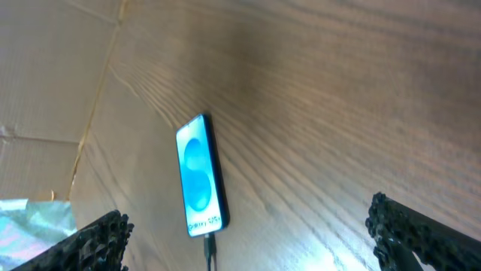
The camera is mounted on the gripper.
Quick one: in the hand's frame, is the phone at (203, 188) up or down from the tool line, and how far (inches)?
4.9 inches down.
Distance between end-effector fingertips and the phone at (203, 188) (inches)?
9.1 inches.
